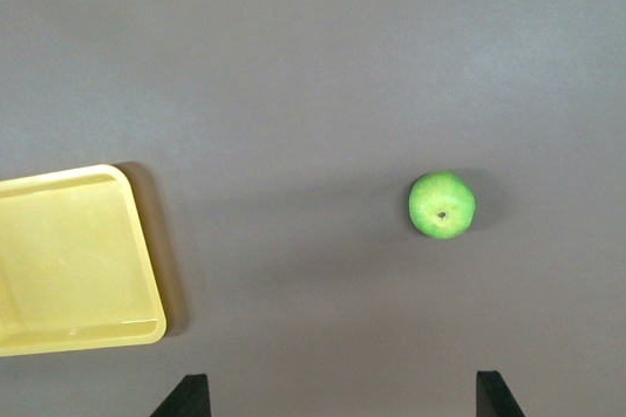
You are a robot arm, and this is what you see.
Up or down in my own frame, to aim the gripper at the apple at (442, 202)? Up
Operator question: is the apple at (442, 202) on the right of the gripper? Yes
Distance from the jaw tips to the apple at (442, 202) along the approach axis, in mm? 349 mm
